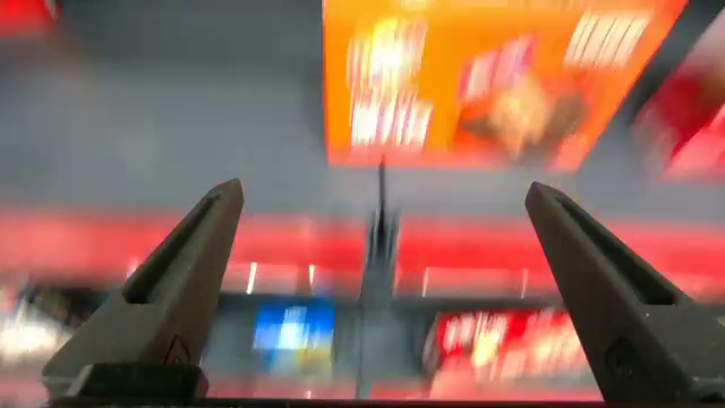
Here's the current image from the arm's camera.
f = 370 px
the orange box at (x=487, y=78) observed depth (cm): 21.1
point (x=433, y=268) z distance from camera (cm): 23.9
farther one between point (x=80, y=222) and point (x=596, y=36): point (x=80, y=222)
